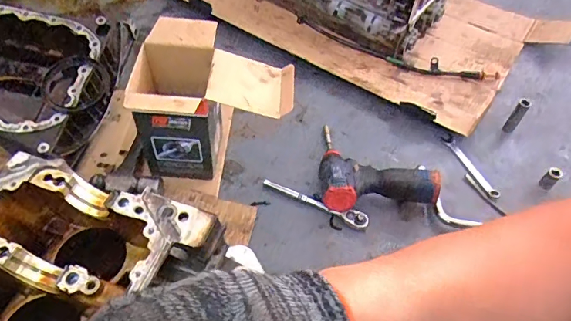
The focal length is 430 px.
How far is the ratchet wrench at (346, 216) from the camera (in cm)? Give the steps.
Opposite edges: (263, 184), (368, 224)
Real size parallel to the image plane: about 19.7 cm
Size in the image = sqrt((368 - 263)^2 + (224 - 184)^2) = 112 px
Distance from the camera = focal length * real size / size in the image = 430 * 19.7 / 112 = 75.6 cm
